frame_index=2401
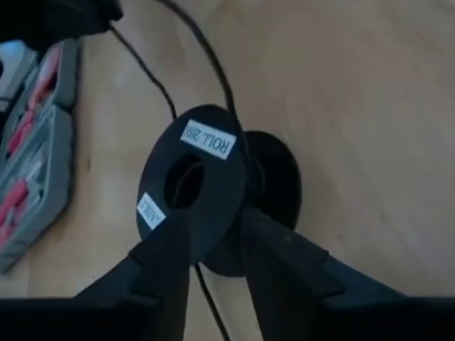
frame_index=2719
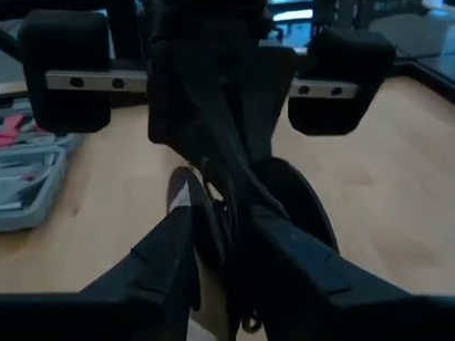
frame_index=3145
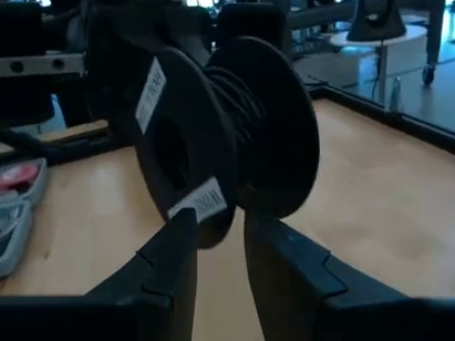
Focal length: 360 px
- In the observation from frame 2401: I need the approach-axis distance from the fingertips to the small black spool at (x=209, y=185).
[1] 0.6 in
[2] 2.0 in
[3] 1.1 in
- [3] 1.1 in
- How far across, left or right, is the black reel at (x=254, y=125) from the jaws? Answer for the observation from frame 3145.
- right by 0.6 in
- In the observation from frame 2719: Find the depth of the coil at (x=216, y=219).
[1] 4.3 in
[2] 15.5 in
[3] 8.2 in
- [1] 4.3 in
